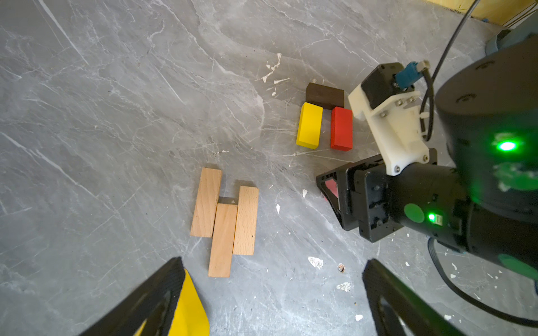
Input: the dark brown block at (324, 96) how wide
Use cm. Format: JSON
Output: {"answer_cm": 3.4}
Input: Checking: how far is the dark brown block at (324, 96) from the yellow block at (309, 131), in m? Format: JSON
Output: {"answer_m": 0.063}
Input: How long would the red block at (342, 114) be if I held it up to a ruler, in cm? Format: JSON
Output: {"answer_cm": 6.3}
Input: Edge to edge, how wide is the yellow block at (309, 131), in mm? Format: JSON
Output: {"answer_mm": 32}
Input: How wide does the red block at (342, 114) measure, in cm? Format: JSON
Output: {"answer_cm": 3.3}
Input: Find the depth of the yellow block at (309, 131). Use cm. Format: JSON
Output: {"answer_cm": 27.2}
